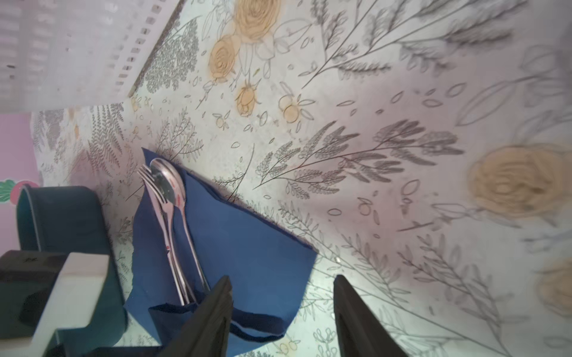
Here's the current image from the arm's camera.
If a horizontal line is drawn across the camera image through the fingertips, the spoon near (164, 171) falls above it.
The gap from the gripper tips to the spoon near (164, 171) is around 0.15 m.
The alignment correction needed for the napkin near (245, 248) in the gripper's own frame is 0.03 m left and 0.03 m down.
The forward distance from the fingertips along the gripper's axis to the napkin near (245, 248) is 0.05 m.
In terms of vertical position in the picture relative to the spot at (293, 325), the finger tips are further up.
